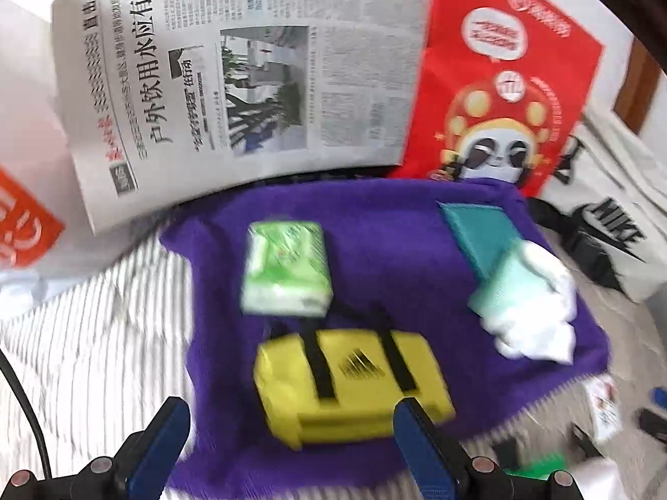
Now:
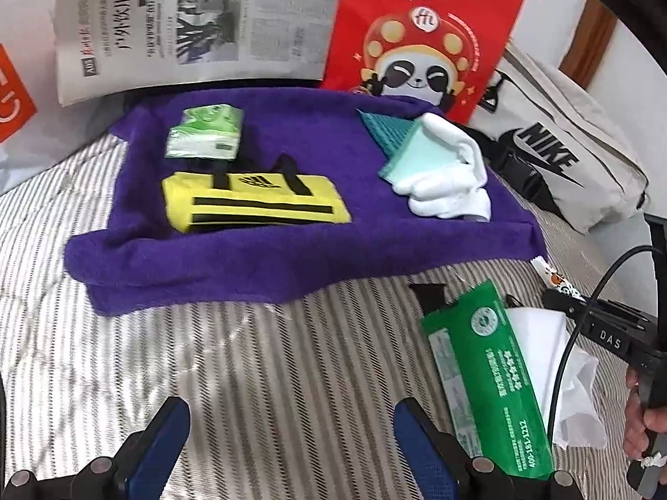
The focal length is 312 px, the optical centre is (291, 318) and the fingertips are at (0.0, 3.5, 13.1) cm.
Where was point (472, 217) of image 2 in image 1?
[557, 361]
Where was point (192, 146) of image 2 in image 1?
[274, 300]
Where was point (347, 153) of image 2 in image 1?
[432, 271]
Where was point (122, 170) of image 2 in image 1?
[193, 332]
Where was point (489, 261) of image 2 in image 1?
[560, 387]
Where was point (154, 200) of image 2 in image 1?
[237, 370]
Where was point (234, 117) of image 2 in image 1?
[317, 255]
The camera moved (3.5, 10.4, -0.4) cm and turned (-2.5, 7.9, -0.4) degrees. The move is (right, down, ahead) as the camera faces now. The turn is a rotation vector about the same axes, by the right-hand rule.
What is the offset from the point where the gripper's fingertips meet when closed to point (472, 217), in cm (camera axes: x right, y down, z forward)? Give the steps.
Match in image 1: (557, 361)
Lens distortion: too large to triangulate
Estimated depth ~ 20.8 cm
Right of the camera ~ 14.3 cm
Down from the camera ~ -8.0 cm
Offset = (right, down, depth) - fingertips = (14.3, -8.0, 20.8) - (0.0, 3.5, 13.1) = (14.3, -11.5, 7.7) cm
If I closed now, would that point be between the fingertips? no
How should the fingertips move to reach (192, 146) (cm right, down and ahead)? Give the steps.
Match in image 1: (274, 300)
Lens distortion: too large to triangulate
Estimated depth ~ 18.9 cm
Right of the camera ~ -7.1 cm
Down from the camera ~ -12.2 cm
Offset = (right, down, depth) - fingertips = (-7.1, -12.2, 18.9) - (0.0, 3.5, 13.1) = (-7.1, -15.7, 5.8) cm
If I closed now, would that point be between the fingertips? no
